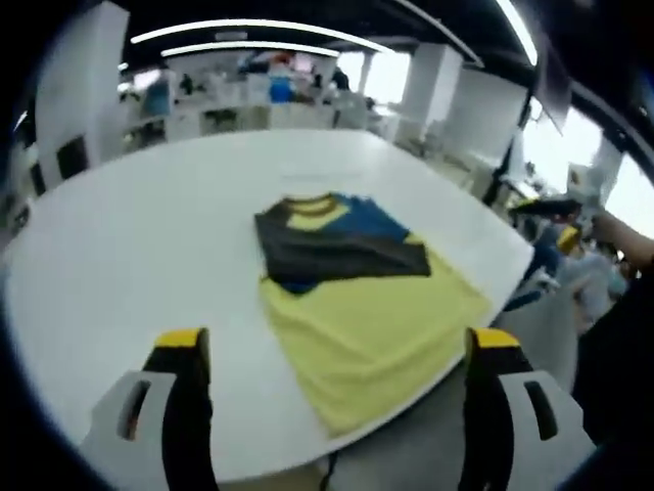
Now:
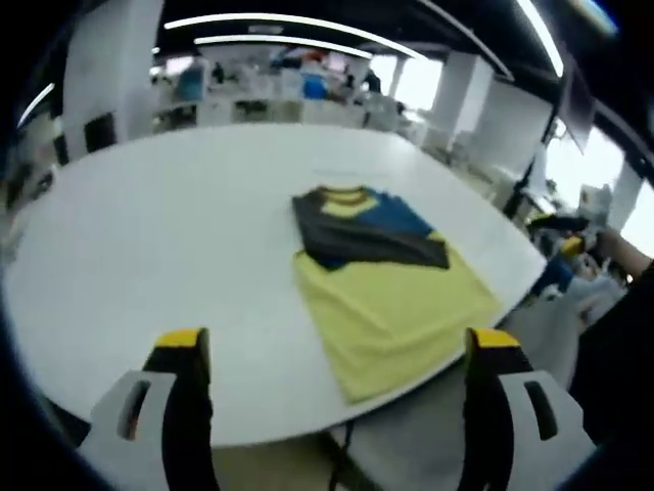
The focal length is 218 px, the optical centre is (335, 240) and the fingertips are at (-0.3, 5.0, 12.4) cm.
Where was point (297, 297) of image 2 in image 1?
[265, 326]
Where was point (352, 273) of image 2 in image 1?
[323, 294]
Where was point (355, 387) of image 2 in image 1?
[335, 420]
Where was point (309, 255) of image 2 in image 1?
[273, 280]
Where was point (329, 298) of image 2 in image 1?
[298, 325]
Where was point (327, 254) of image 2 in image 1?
[294, 275]
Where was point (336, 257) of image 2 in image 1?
[305, 278]
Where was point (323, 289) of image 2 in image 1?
[291, 317]
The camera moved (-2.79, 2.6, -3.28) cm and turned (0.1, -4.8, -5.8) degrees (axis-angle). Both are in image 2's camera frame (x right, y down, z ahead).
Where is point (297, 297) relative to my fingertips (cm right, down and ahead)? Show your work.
In image 1: (265, 326)
Lens distortion: too large to triangulate
Estimated depth ≈ 30.4 cm
Right of the camera ≈ -5.4 cm
Down from the camera ≈ 8.1 cm
From the fingertips = (right, down, depth) − fingertips = (-5.4, 8.1, 30.4) − (-0.3, 5.0, 12.4) = (-5.1, 3.1, 18.0) cm
Would closing now pinch that exact spot? no
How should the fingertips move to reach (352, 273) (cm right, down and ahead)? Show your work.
In image 1: (323, 294)
Lens distortion: small
Corrected for the turn = (323, 294) rotated by (-0.1, 4.8, 5.8) degrees = (336, 294)
Parallax in y = 294 − 273 = 21 px
Pixels from centre = 294 − 240 = 54 px
Depth = (focal length × move down − pixels from centre × move ahead) / parallax = (218 × 2.6 − 54 × (-3.28)) / 21 = (566.8 − (-177.12)) / 21 = 743.92 / 21 = 35.4 cm
Right of the camera = (x − centre x) × depth / focal length = (352 − 335) × 35.4 / 218 = 2.8 cm
Down from the camera = (y − centre y) × depth / focal length = (273 − 240) × 35.4 / 218 = 5.4 cm
From the fingertips = (right, down, depth) − fingertips = (2.8, 5.4, 35.4) − (-0.3, 5.0, 12.4) = (3.1, 0.4, 23.0) cm
Would closing now pinch that exact spot? no
